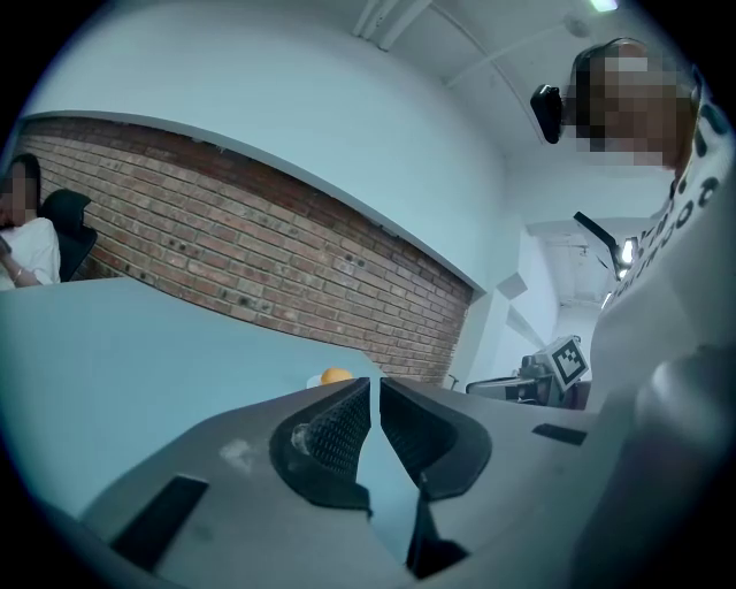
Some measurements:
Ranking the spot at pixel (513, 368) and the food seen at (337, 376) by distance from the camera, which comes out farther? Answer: the spot at pixel (513, 368)
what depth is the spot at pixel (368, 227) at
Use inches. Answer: 34.2 in
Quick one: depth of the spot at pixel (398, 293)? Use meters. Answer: 1.000 m
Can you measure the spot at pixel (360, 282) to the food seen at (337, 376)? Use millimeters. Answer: 546 mm
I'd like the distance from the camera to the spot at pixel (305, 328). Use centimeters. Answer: 77.1 cm
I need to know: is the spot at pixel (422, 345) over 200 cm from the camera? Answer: nope
